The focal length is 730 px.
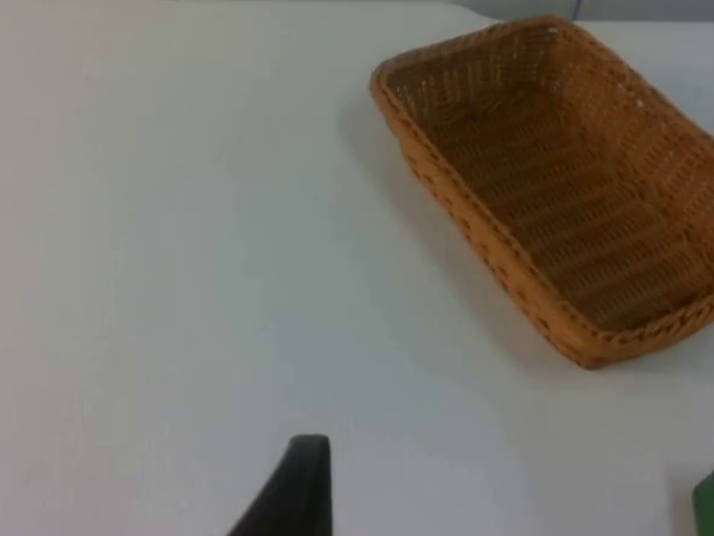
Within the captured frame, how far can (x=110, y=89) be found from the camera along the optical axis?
2.026 ft

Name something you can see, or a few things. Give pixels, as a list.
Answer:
- basket [467, 239]

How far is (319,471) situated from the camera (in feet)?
0.331

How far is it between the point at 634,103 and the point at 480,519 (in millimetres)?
333

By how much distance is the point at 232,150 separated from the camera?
584 millimetres

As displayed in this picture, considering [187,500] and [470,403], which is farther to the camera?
[470,403]

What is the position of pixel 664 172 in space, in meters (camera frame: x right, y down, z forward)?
(0.227, -0.070, 0.550)

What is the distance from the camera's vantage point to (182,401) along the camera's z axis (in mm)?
449

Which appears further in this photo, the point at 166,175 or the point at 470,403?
the point at 166,175

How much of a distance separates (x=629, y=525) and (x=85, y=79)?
53.0cm

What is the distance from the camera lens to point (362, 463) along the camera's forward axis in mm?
433

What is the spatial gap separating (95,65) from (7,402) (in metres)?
0.320

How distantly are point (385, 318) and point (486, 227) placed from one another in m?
0.091

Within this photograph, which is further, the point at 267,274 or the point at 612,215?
the point at 612,215

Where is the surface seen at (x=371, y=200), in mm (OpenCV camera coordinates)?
(11, -52, 562)

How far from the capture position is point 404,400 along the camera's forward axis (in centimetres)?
46.0

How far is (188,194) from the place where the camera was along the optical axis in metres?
0.552

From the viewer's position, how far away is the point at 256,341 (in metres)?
0.479
